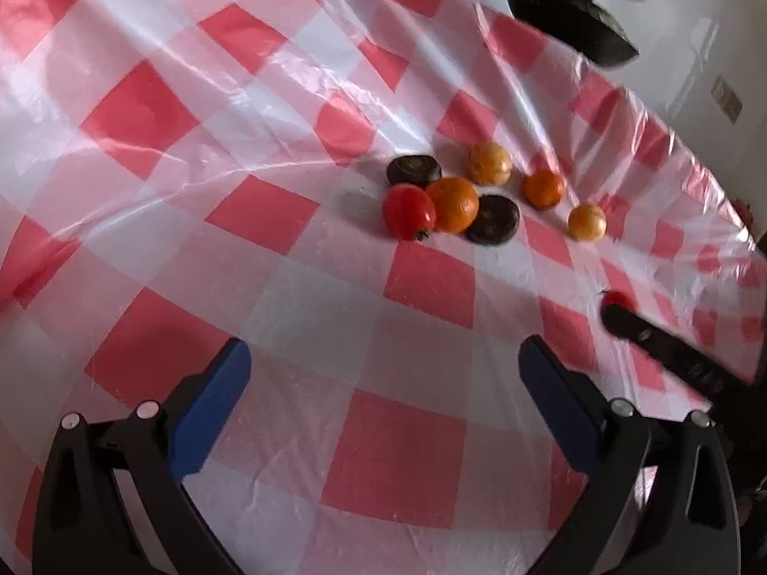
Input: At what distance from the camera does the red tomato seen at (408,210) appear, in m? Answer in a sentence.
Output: The red tomato seen at (408,210) lies at roughly 0.199 meters from the camera.
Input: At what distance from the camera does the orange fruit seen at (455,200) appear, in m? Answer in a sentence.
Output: The orange fruit seen at (455,200) lies at roughly 0.216 meters from the camera.
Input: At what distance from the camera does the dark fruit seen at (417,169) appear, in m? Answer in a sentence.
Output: The dark fruit seen at (417,169) lies at roughly 0.247 meters from the camera.
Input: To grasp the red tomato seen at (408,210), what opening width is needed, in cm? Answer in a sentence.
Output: The red tomato seen at (408,210) is approximately 3.4 centimeters in width.
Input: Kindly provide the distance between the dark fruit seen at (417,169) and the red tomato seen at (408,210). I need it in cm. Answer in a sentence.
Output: The red tomato seen at (408,210) lies at a distance from the dark fruit seen at (417,169) of about 6.2 centimeters.
